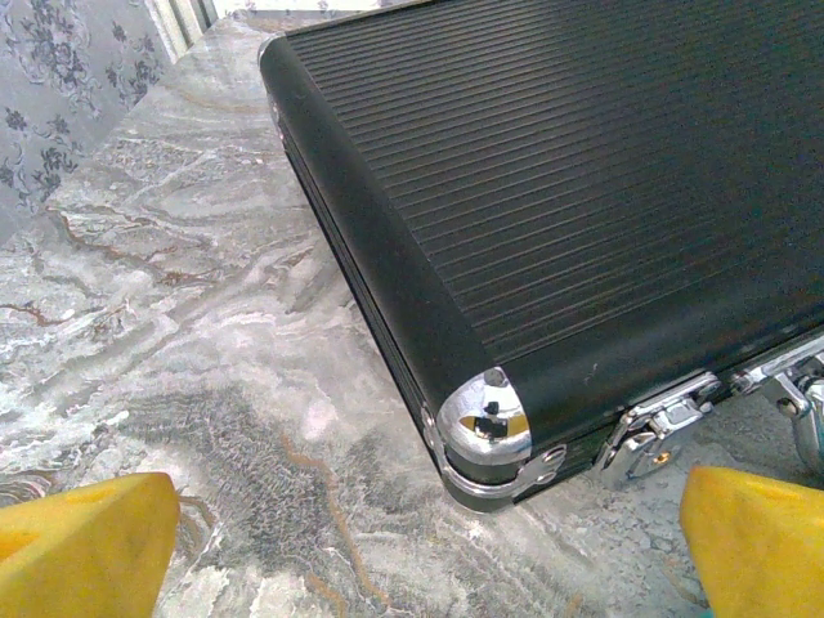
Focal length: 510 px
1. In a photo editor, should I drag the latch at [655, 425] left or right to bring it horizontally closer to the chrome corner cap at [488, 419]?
Left
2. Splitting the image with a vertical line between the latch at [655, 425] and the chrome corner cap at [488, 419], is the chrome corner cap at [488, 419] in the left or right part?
Left
